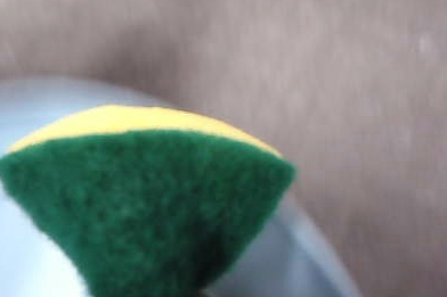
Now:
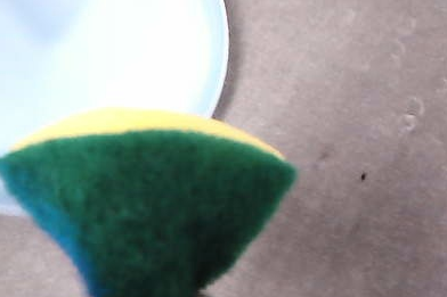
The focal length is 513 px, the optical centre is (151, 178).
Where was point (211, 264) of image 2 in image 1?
on the gripper
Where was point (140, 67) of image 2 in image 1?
hidden
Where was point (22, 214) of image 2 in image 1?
out of view
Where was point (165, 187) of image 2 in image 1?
moved
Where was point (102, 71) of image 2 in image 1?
hidden
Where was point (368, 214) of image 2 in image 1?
out of view
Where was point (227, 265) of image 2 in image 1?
on the gripper
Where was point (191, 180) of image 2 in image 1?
moved
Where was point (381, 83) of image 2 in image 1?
out of view
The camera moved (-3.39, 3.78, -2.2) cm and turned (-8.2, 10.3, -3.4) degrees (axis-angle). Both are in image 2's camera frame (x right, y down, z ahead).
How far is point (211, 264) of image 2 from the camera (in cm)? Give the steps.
In image 1: it moves with the camera, so can't triangulate
Depth by eye ≈ 9.9 cm
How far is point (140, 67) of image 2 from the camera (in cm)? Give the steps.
In image 1: hidden, so can't triangulate
Depth by eye ≈ 30.5 cm
